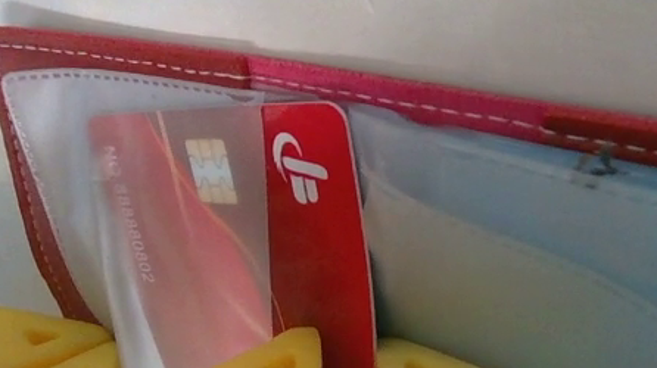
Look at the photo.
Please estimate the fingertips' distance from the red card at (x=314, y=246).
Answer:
0.9 inches.
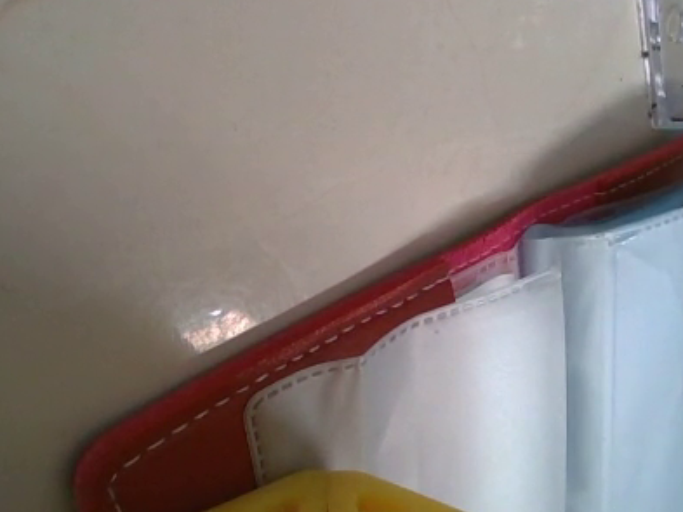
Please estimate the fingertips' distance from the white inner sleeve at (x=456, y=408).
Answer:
0.9 inches.
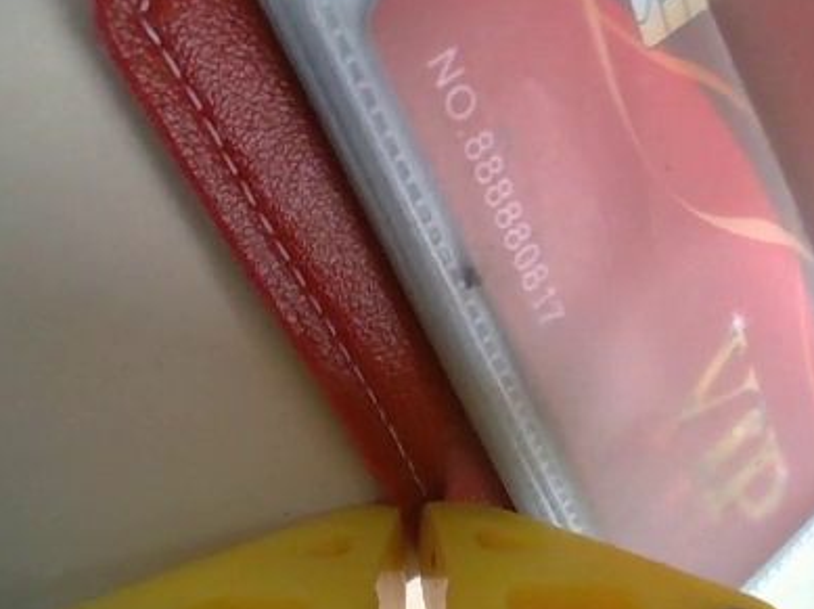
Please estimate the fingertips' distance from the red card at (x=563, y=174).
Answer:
1.8 inches.
